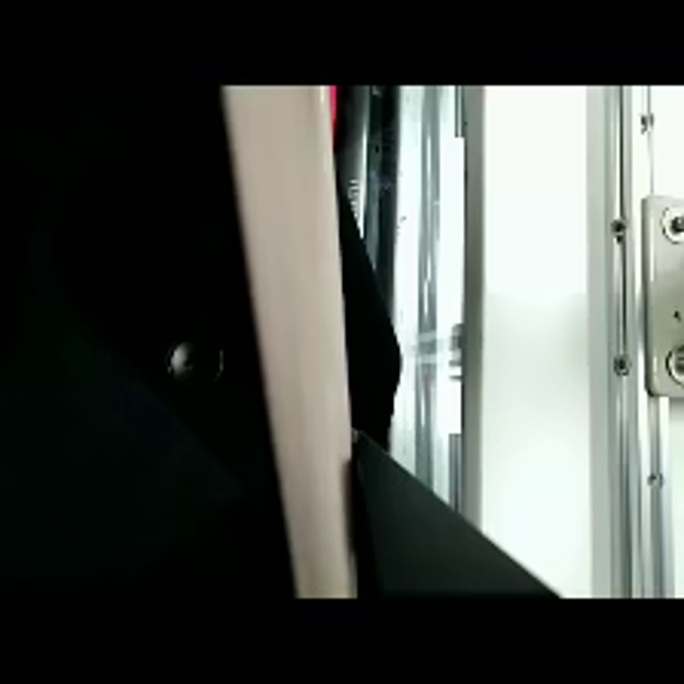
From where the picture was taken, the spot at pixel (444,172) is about 13.1 inches away.
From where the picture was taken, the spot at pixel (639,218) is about 14.3 inches away.
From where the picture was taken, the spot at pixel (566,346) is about 13.6 inches away.
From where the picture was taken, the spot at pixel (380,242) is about 12.5 inches away.
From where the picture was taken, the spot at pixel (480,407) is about 12.8 inches away.
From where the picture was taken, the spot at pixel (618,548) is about 13.5 inches away.
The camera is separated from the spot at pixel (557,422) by 13.3 inches.
